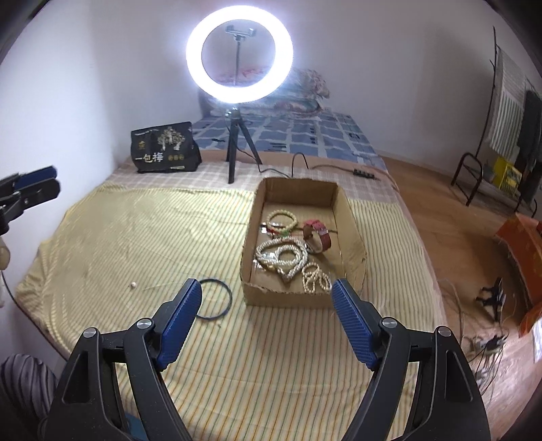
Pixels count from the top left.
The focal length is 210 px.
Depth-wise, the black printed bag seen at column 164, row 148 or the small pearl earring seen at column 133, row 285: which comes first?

The small pearl earring.

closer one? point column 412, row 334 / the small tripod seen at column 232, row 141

Point column 412, row 334.

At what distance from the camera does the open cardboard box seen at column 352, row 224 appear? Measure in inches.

13.3 inches.

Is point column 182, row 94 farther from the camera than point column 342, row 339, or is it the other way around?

Point column 182, row 94.

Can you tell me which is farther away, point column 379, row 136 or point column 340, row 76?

Point column 379, row 136.

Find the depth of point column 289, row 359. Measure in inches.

9.1 inches.

